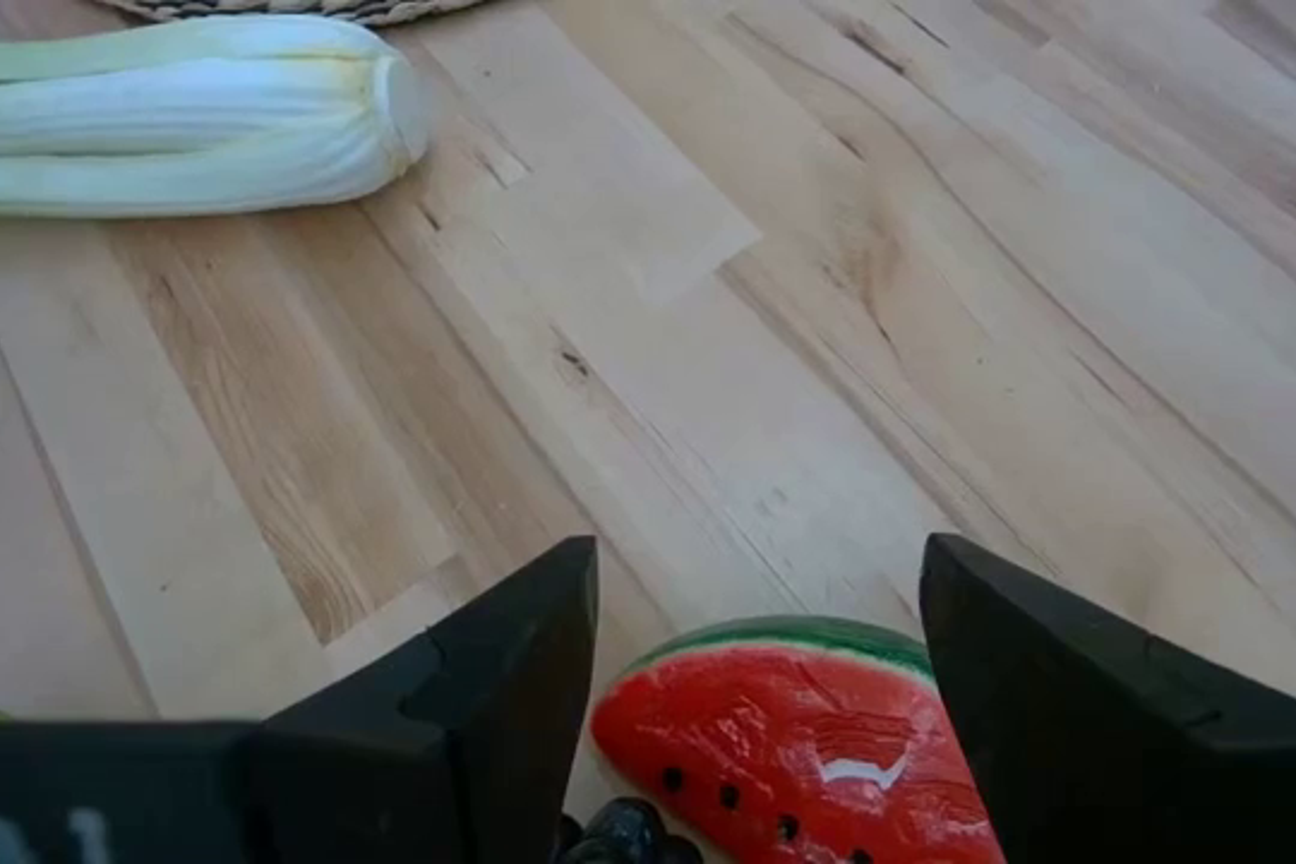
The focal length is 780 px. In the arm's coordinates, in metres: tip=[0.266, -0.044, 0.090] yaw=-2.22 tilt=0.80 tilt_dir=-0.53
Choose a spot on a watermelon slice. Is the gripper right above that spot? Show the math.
Watermelon slice: at (800, 735)
Going straight down, the gripper lands at: (779, 646)
Gap right in the picture ≈ 0.004 m
Gap up in the picture ≈ -0.017 m
Picture right, in the arm's axes = (cos(yaw), sin(yaw)) = (cos(-2.22), sin(-2.22)) = (-0.605, -0.797)
Picture up, in the arm's axes = (-sin(yaw), cos(yaw)) = (0.797, -0.605)
Move = gap right × picture right + gap up × picture up = 0.004 × (-0.605, -0.797) + (-0.017) × (0.797, -0.605) = (-0.016, 0.007) m
Target = tip + move = (0.266, -0.044) + (-0.016, 0.007) = (0.250, -0.037) m
Distance to move = √((-0.016)² + 0.007²) = 0.017 m
Lined up (within 0.02 m)? 0.017 < 0.02, so yes
